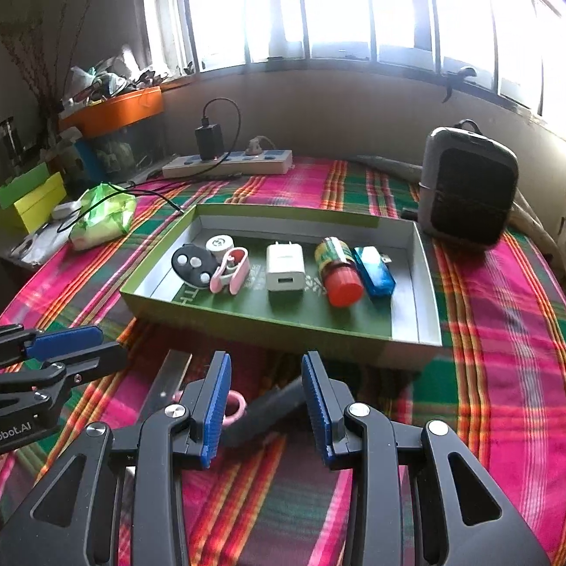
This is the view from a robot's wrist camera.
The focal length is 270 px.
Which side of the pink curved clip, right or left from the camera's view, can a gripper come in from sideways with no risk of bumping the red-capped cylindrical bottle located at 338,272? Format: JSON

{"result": "left"}

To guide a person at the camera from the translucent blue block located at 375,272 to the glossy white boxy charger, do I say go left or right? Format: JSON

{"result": "left"}

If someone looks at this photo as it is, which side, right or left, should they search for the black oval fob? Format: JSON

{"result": "left"}

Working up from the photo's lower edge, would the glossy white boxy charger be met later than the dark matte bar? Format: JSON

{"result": "yes"}

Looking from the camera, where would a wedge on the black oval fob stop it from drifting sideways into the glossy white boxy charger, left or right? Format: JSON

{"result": "right"}

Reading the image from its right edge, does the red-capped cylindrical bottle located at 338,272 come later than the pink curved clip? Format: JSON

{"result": "no"}

